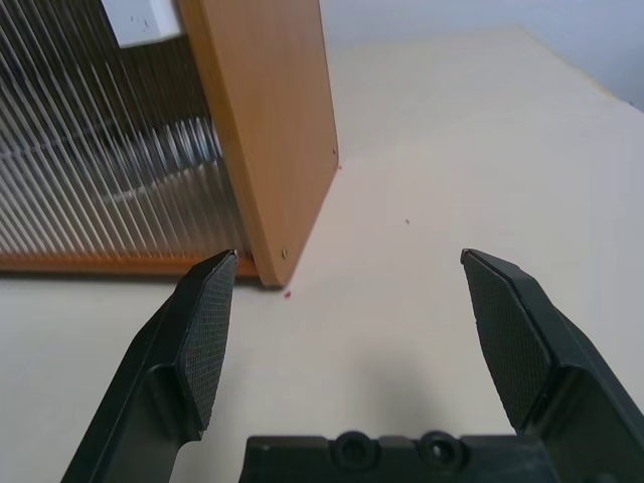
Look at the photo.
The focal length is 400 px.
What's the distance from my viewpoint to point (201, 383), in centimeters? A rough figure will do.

8

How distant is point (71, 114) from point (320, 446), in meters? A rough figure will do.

0.18

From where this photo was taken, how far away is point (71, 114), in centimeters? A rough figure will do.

18

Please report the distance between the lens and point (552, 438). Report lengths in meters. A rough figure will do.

0.07

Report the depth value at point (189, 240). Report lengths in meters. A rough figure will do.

0.21

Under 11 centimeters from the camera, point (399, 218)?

no

